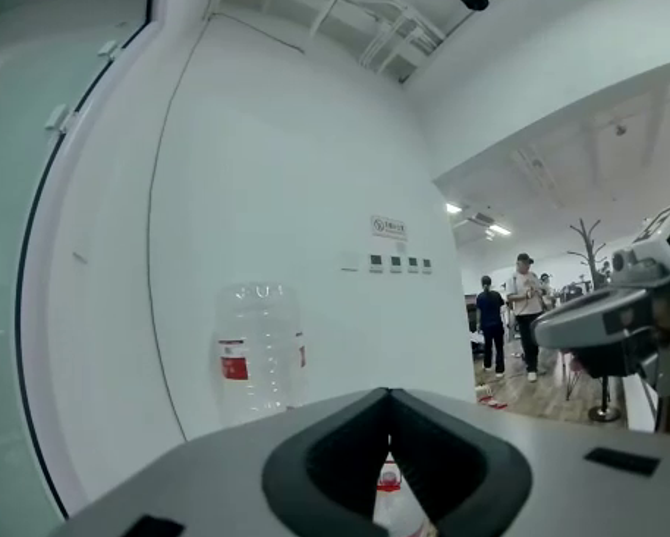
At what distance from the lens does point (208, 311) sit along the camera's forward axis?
71.8 cm

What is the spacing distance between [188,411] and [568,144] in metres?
5.03

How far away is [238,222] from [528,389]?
10.600 feet

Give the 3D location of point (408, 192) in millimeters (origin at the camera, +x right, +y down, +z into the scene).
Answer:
(469, -507, 1367)

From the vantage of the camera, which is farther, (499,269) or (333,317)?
(499,269)

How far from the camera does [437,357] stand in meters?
1.15

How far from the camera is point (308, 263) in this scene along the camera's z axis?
3.069 ft

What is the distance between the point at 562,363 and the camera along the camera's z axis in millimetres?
1973

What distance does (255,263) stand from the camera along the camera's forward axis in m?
0.83

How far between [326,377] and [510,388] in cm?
268.2

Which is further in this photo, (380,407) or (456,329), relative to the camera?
(456,329)

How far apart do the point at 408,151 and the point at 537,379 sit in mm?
3159

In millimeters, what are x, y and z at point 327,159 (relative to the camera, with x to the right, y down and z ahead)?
(-51, -569, 1111)

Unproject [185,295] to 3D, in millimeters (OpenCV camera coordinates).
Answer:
(-502, 83, 693)

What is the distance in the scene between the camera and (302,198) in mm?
992

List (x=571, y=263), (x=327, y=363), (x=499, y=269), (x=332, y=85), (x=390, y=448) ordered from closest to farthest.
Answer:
(x=390, y=448) → (x=327, y=363) → (x=332, y=85) → (x=571, y=263) → (x=499, y=269)

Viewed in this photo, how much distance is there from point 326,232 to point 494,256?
5974 millimetres

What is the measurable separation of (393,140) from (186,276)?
4.912 feet

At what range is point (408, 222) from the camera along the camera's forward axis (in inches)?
50.96

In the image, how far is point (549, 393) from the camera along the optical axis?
1495 millimetres

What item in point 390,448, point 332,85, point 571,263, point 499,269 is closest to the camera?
point 390,448

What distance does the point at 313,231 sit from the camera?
38.55 inches
